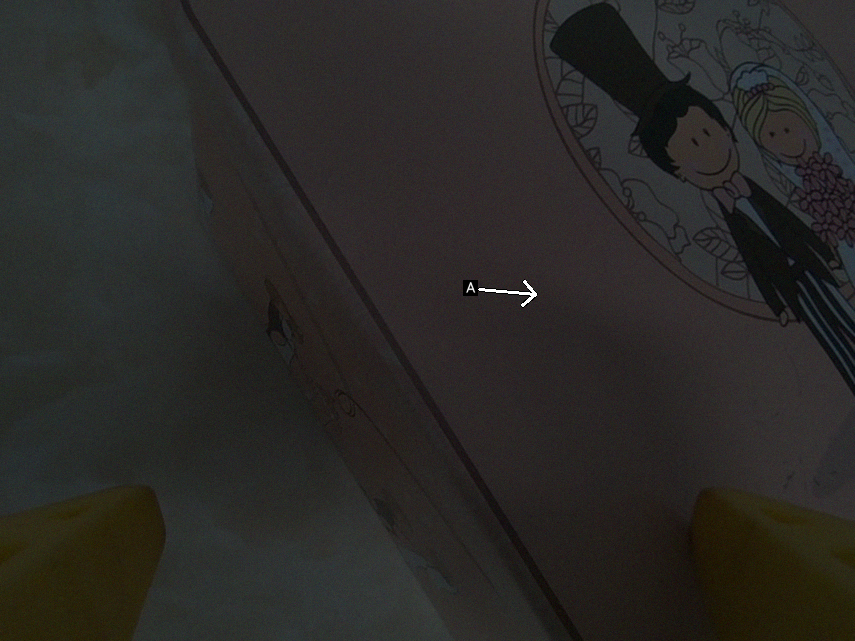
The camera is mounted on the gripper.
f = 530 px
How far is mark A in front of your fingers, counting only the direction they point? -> Approximately 24 millimetres.
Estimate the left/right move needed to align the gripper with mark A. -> 21 millimetres right, roughly.
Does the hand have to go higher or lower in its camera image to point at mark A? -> Nudge it up.
